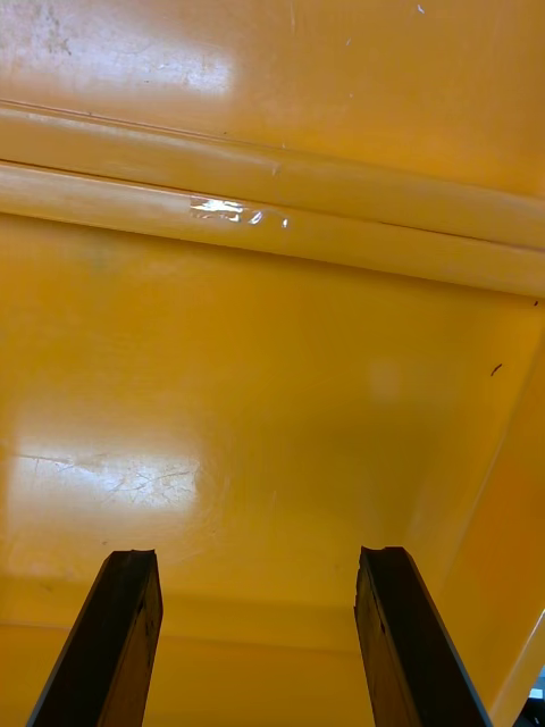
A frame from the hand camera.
between pixel (468,264) and the yellow bin seen at (273,374) which is further from camera -> The yellow bin seen at (273,374).
how far away is pixel (55,568) from the camera in this shot
A rough figure will do. -> The depth is 273 mm.
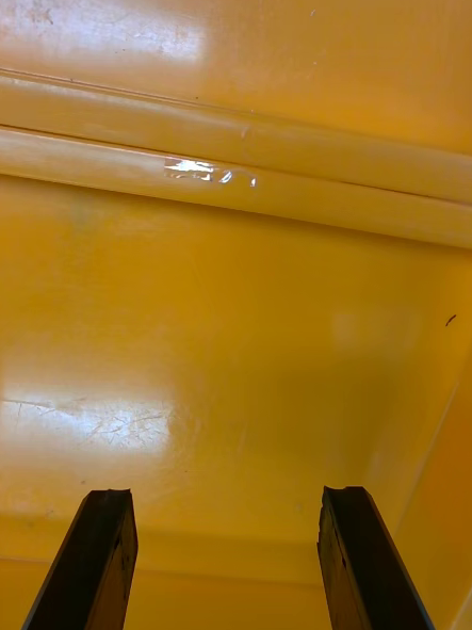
between pixel (286,126) and the yellow bin seen at (242,325) which is further from camera -> The yellow bin seen at (242,325).
how far away is pixel (18,545) from the camera in this shot
A rough figure will do. -> The depth is 289 mm.
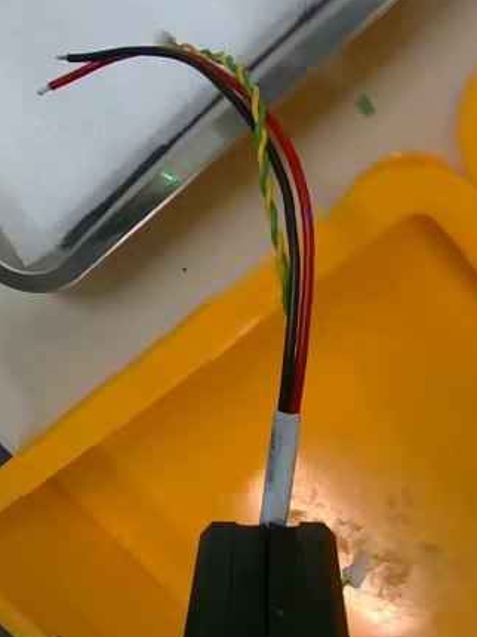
between pixel (179,584) and pixel (58,132) which is further from camera -> Pixel (179,584).
how far away is pixel (17,288) from the camera in this shot
A rough figure will do. -> The depth is 264 mm.
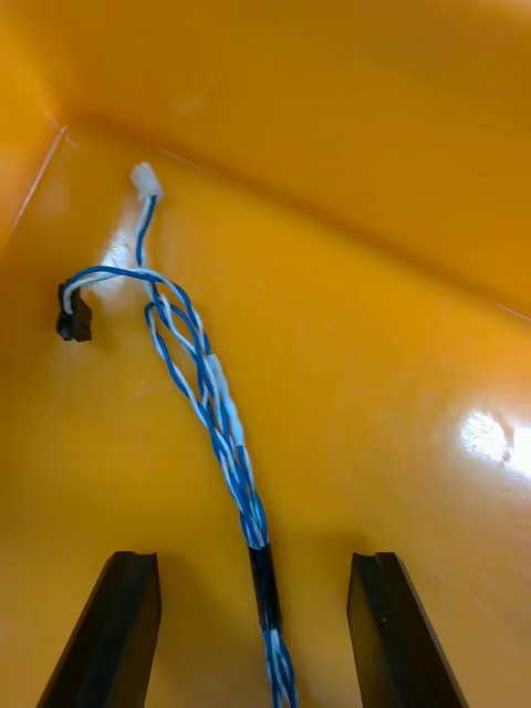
between pixel (279,54) and pixel (226,310) which is further from camera -> Pixel (226,310).
how far away is the bin floor seen at (366,365) from the camera in this shot
A rough figure will do. -> The depth is 107 mm.
